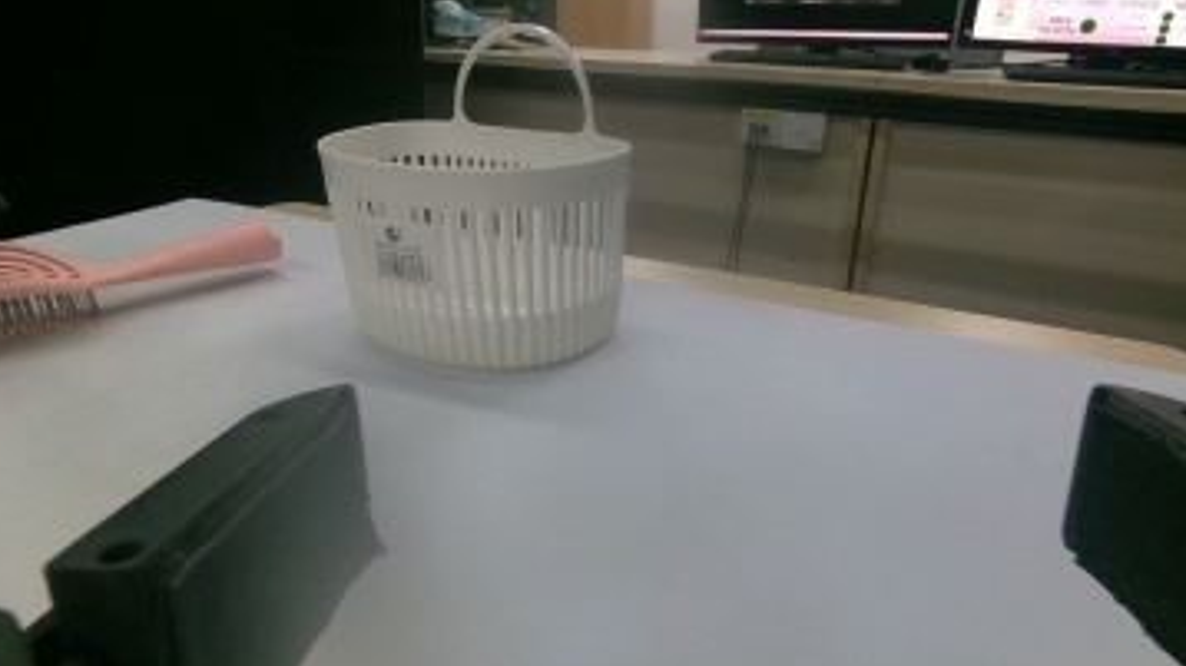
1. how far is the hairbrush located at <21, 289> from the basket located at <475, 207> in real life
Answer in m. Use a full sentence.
The hairbrush located at <21, 289> lies at a distance from the basket located at <475, 207> of about 0.249m.
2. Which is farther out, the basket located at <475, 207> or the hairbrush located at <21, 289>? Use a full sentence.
Between the basket located at <475, 207> and the hairbrush located at <21, 289>, the more distant from the lens is the hairbrush.
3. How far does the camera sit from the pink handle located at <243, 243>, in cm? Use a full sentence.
The pink handle located at <243, 243> sits 45.4cm from the camera.
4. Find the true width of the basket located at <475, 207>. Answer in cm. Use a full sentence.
The basket located at <475, 207> is roughly 14.3cm across.
